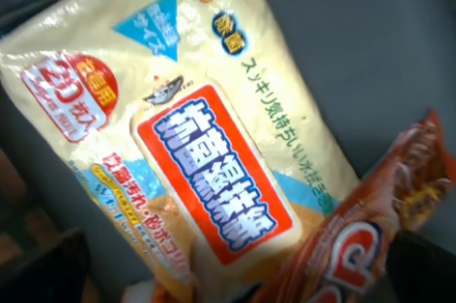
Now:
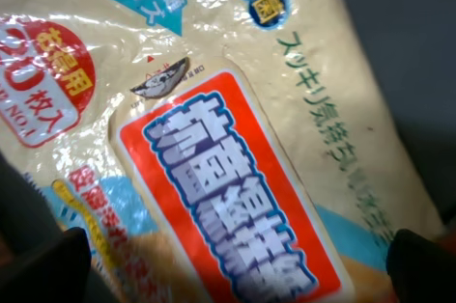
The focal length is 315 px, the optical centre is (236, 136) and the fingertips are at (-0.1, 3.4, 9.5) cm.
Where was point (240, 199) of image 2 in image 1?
[222, 170]
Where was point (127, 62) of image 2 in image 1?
[140, 80]
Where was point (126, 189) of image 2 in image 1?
[143, 167]
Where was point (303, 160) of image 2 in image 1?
[263, 141]
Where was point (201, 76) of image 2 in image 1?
[191, 88]
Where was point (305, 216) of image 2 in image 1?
[266, 179]
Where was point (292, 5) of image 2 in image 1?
[249, 40]
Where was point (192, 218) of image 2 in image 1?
[190, 185]
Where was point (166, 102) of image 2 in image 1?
[168, 106]
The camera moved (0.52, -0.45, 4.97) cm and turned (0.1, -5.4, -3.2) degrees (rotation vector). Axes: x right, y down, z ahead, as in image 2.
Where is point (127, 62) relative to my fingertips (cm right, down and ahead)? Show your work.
Match in image 1: (140, 80)
Lens distortion: small
With the camera's turn undone = (140, 80) rotated by (-0.1, 5.4, 3.2) degrees = (175, 78)
Disparity in x = 175 − 127 = 48 px
Pixels from centre = 175 − 236 = -61 px
Depth = (focal length × move right − pixels from centre × move ahead) / disparity = (315 × 0.52 − (-61) × 4.97) / 48 = (163.8 − (-303.17)) / 48 = 466.97 / 48 = 9.7 cm
Right of the camera = (x − centre x) × depth / focal length = (127 − 236) × 9.7 / 315 = -3.4 cm
Down from the camera = (y − centre y) × depth / focal length = (62 − 136) × 9.7 / 315 = -2.3 cm
From the fingertips = (right, down, depth) − fingertips = (-3.4, -2.3, 9.7) − (-0.1, 3.4, 9.5) = (-3.3, -5.7, 0.2) cm
Between the fingers? no
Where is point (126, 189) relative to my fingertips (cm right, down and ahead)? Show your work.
Match in image 1: (143, 167)
Lens distortion: small
With the camera's turn undone = (143, 167) rotated by (-0.1, 5.4, 3.2) degrees = (173, 163)
Disparity in x = 173 − 126 = 47 px
Pixels from centre = 173 − 236 = -63 px
Depth = (focal length × move right − pixels from centre × move ahead) / disparity = (315 × 0.52 − (-63) × 4.97) / 47 = (163.8 − (-313.11)) / 47 = 476.91 / 47 = 10.1 cm
Right of the camera = (x − centre x) × depth / focal length = (126 − 236) × 10.1 / 315 = -3.5 cm
Down from the camera = (y − centre y) × depth / focal length = (189 − 136) × 10.1 / 315 = 1.7 cm
From the fingertips = (right, down, depth) − fingertips = (-3.5, 1.7, 10.1) − (-0.1, 3.4, 9.5) = (-3.4, -1.7, 0.6) cm
Between the fingers? maybe
